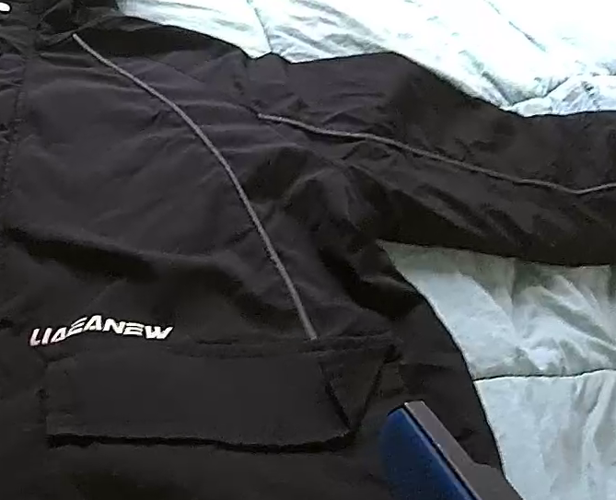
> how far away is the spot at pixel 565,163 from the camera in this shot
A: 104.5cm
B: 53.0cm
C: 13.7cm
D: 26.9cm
B
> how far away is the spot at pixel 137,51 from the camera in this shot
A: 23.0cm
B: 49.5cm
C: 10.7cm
B
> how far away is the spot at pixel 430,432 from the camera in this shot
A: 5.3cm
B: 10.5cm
B
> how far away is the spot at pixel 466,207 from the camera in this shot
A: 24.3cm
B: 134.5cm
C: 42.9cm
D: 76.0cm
C
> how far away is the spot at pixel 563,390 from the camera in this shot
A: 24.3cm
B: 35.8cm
B
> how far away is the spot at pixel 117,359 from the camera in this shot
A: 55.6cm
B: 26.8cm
B
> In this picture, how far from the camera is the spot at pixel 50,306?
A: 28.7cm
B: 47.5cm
A
